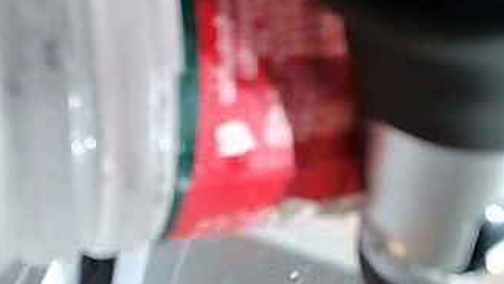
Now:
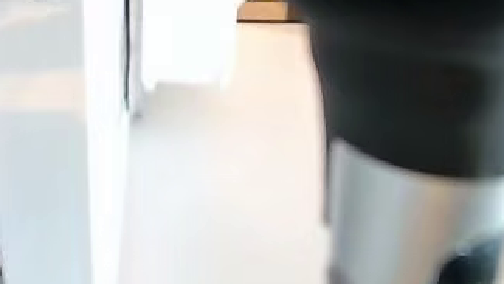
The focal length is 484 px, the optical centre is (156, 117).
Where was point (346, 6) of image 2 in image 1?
on the gripper
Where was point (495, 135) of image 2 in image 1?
on the gripper
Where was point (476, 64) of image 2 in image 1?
on the gripper
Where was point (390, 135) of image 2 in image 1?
on the gripper
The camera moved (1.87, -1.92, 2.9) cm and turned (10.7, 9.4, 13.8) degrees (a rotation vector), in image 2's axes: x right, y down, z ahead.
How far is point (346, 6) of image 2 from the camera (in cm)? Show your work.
In image 1: it moves with the camera, so can't triangulate
Depth ≈ 5.9 cm
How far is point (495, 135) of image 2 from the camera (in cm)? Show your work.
In image 1: it moves with the camera, so can't triangulate
Depth ≈ 5.9 cm
